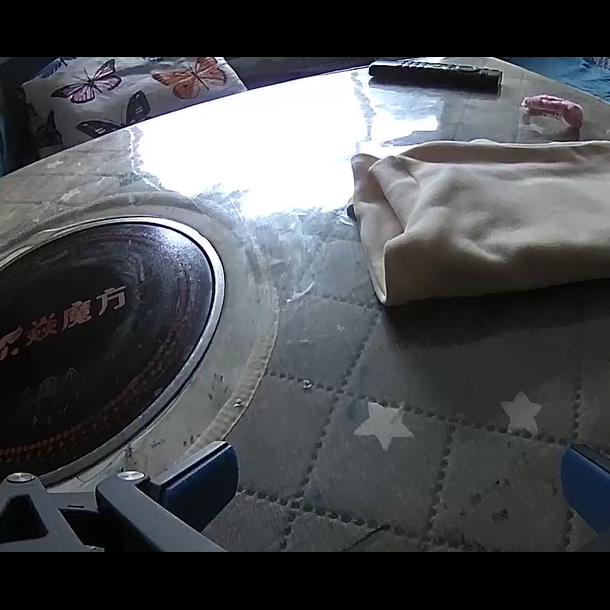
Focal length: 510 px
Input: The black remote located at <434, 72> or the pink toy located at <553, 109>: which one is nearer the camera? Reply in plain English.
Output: Of the black remote located at <434, 72> and the pink toy located at <553, 109>, the shallower in depth is the pink toy.
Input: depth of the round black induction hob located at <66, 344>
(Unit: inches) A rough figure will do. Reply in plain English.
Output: The round black induction hob located at <66, 344> is at a depth of 11 inches.
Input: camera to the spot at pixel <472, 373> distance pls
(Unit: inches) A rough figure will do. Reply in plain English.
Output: From where the picture was taken, the spot at pixel <472, 373> is about 9 inches away.
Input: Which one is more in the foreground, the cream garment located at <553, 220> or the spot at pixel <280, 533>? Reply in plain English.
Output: Of the cream garment located at <553, 220> and the spot at pixel <280, 533>, nearest the camera position is the spot at pixel <280, 533>.
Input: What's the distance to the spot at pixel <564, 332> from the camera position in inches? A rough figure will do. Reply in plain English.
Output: The camera sees the spot at pixel <564, 332> at a depth of 9 inches.
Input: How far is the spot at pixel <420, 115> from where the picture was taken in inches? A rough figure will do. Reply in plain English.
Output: The spot at pixel <420, 115> appears at a camera distance of 19 inches.
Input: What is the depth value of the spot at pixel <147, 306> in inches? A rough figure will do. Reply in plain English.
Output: Looking through the camera, the spot at pixel <147, 306> is about 12 inches away.
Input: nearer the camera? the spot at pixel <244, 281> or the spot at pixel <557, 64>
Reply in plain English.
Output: The spot at pixel <244, 281> and the spot at pixel <557, 64> differ in depth, and the closer of them is the spot at pixel <244, 281>.
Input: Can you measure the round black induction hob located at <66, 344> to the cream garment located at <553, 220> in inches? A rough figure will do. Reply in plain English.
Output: The estimated distance from the cream garment located at <553, 220> to the round black induction hob located at <66, 344> is 12 inches.
